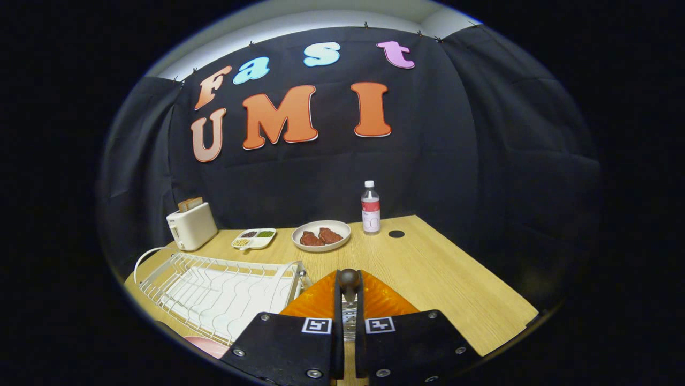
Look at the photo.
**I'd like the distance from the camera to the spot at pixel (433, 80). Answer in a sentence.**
The estimated depth of the spot at pixel (433, 80) from the camera is 21.6 in.

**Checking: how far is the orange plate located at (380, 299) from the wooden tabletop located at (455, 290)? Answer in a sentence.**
The estimated distance from the wooden tabletop located at (455, 290) to the orange plate located at (380, 299) is 10.8 in.

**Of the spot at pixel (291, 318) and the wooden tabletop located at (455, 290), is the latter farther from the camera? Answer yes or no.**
yes

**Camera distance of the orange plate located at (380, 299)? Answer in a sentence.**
The distance from the camera to the orange plate located at (380, 299) comes out to 3.6 in.

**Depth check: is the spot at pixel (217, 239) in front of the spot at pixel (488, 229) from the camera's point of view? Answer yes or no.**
yes

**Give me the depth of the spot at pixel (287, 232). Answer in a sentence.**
From the lens, the spot at pixel (287, 232) is about 23.2 in away.

